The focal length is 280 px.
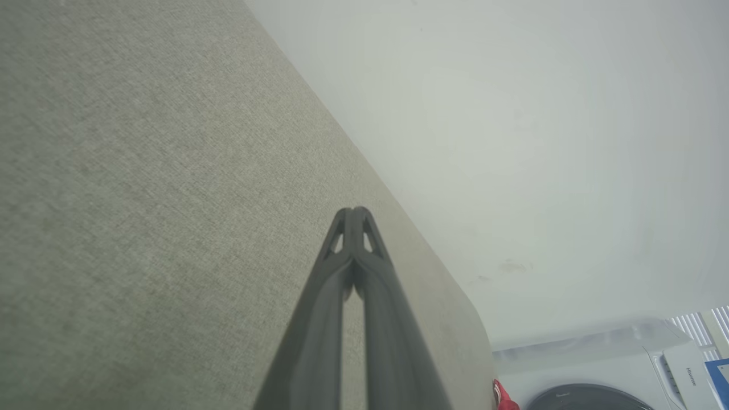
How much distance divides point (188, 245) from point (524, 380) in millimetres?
1421

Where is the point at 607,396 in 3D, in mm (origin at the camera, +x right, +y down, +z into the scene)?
(880, 726, 936)

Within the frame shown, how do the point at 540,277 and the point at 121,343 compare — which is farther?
the point at 540,277

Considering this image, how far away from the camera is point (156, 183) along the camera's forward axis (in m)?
0.160

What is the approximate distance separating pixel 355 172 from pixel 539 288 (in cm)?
85.0

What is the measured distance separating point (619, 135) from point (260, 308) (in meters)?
0.769

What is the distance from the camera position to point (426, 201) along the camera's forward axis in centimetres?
73.8

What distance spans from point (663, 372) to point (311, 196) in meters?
1.262

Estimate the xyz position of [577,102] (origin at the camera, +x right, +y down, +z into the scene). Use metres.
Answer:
(0.437, -0.188, 0.554)

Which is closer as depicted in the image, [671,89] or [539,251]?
[671,89]

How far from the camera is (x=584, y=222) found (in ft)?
2.391

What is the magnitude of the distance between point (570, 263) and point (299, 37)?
0.953 metres

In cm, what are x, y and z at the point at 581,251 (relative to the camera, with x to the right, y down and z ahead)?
(63.7, 16.6, 79.1)

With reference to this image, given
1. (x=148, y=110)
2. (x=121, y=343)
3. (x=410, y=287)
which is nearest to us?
(x=121, y=343)

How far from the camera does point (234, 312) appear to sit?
17.0 centimetres

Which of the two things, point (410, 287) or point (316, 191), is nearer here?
point (316, 191)

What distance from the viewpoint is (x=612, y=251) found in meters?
0.779

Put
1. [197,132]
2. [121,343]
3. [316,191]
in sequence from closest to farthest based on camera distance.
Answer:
[121,343] < [197,132] < [316,191]

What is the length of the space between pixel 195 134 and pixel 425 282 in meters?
0.366

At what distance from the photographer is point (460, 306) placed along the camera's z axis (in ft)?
1.758

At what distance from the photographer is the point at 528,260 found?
82.9 centimetres

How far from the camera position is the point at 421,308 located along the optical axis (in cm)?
37.8

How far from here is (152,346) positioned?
0.131 metres
